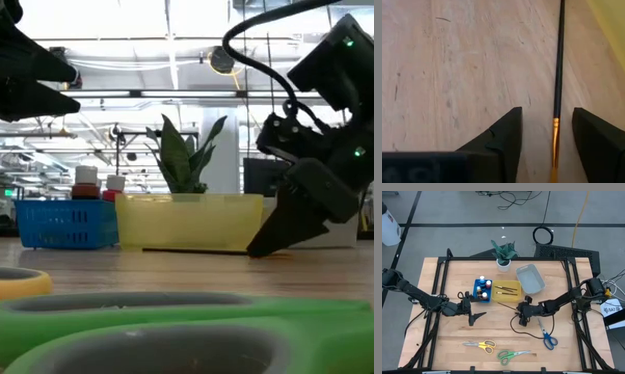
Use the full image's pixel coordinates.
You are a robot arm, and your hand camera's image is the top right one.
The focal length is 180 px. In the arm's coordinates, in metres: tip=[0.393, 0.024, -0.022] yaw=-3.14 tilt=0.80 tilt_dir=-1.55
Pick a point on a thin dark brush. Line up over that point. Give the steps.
Thin dark brush: pixel (559, 65)
Going straight down, the gripper lands at: (546, 114)
Gap right in the picture ≈ 0.006 m
Gap up in the picture ≈ 0.022 m
Picture right, in the arm's axes = (cos(yaw), sin(yaw)) = (cos(-3.14), sin(-3.14)) = (-1.000, -0.002)
Picture up, in the arm's axes = (-sin(yaw), cos(yaw)) = (0.002, -1.000)
Move = gap right × picture right + gap up × picture up = 0.006 × (-1.000, -0.002) + 0.022 × (0.002, -1.000) = (-0.006, -0.022) m
New position = tip + move = (0.393, 0.024) + (-0.006, -0.022) = (0.387, 0.002) m
Distance to move = √((-0.006)² + (-0.022)²) = 0.023 m
Lined up to begin with (within 0.02 m)? 0.023 ≥ 0.02, so no
